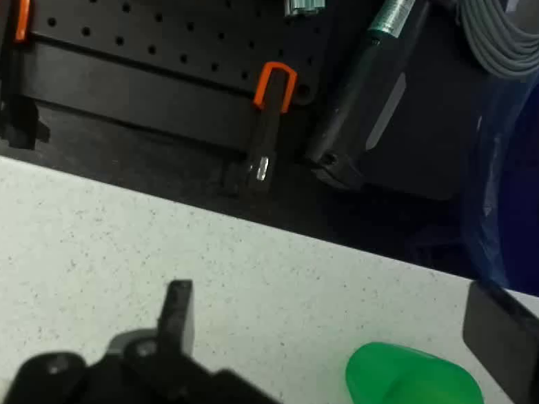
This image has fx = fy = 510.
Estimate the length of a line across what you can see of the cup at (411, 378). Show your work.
True span: about 9.8 cm
Opposite edges: (344, 376), (475, 380)
Apparent span = sqrt((475 - 344)^2 + (380 - 376)^2) = 131 px
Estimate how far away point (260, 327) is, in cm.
38.9
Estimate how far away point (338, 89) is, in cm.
42.1
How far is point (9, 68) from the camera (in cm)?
37.9
